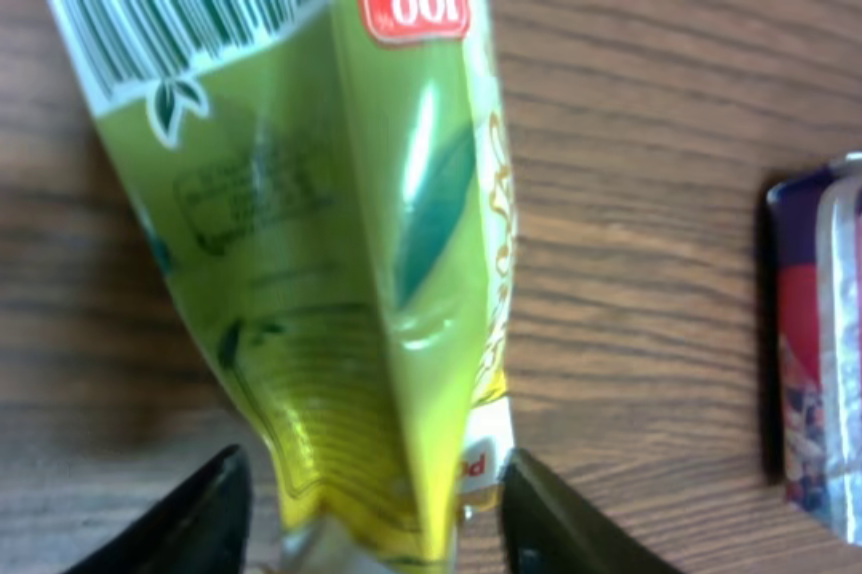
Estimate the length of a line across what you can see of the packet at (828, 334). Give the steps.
Real span ~ 12.1 cm
Endpoints: (828, 167), (828, 525)
Apparent span = 525 - 167 = 358 px
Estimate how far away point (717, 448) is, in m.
0.182
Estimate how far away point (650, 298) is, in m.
0.162
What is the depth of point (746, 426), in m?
0.187
